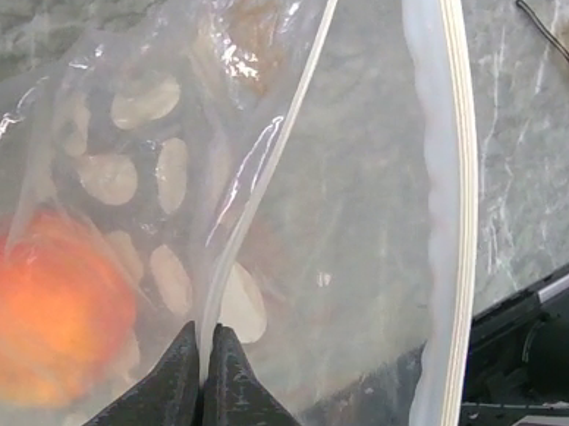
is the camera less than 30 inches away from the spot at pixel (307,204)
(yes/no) Yes
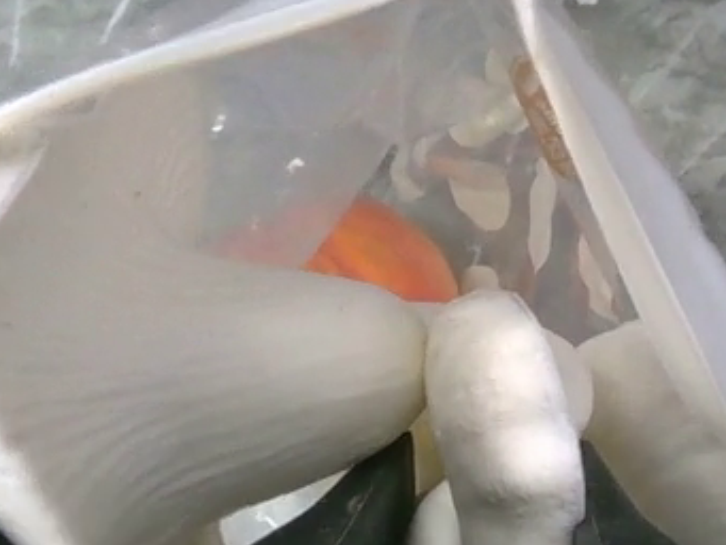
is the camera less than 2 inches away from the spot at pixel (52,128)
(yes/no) No
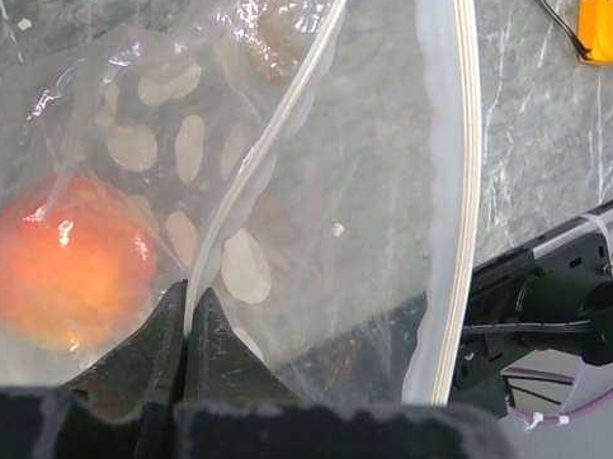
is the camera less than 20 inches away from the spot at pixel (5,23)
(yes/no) Yes
